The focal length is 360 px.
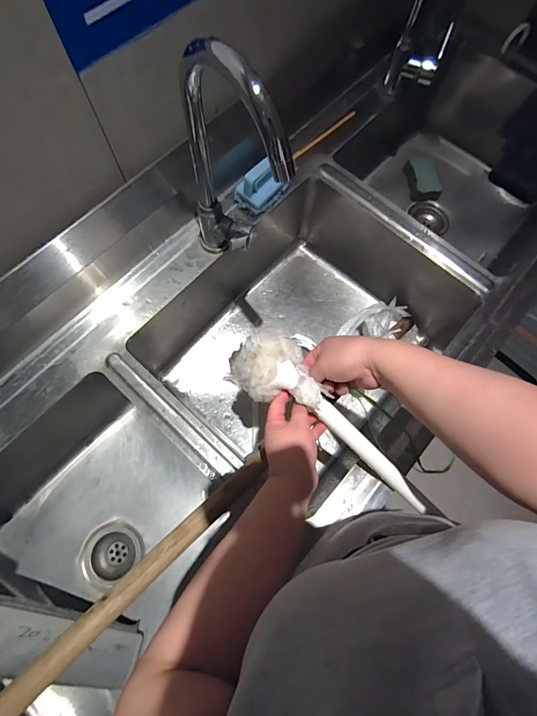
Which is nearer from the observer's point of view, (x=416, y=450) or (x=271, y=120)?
(x=271, y=120)

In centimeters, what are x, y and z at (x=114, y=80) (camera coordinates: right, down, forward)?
(-18.9, -33.9, 43.8)

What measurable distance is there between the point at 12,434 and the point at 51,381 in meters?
0.094

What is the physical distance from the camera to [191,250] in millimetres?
652

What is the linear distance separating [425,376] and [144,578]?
39.0 cm

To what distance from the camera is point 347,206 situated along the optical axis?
71.4cm

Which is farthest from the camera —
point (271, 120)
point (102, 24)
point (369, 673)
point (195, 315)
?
point (195, 315)

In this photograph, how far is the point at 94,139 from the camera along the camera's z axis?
1.515ft

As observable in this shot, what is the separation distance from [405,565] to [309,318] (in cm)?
67.6

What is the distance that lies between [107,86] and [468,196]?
38.21 inches

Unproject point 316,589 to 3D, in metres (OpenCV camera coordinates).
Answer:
(0.032, 0.152, 0.234)

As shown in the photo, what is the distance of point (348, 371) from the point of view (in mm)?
417

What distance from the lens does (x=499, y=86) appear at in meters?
0.833

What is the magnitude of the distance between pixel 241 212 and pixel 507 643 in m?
0.674

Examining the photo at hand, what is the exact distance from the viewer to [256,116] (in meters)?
0.323

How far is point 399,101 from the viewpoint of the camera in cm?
94.8

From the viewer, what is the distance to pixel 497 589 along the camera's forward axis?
19.3cm

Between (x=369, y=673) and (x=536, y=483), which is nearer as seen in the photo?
(x=369, y=673)

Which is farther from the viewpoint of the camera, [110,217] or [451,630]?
[110,217]

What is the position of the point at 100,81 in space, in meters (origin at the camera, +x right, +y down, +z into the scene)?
(-0.200, -0.329, 0.425)

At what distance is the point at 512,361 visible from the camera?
132.5cm

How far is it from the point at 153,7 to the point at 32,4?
0.141 metres

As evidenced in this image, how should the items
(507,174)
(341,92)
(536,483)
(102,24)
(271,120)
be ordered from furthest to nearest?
(507,174), (341,92), (102,24), (271,120), (536,483)
